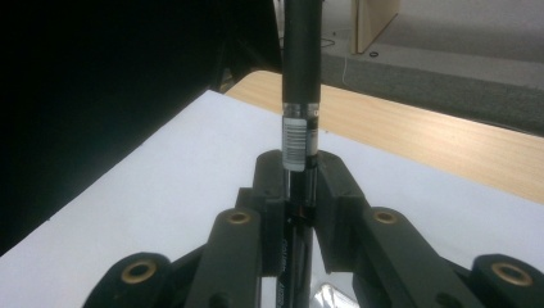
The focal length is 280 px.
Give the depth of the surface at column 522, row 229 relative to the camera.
7.8 inches.

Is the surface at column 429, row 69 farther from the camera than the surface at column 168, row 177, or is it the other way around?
The surface at column 429, row 69.

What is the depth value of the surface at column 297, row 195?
3.3 inches.

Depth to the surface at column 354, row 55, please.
62.9 inches.

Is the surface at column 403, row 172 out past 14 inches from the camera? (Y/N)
N.

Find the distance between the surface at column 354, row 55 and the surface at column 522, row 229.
61.4 inches.

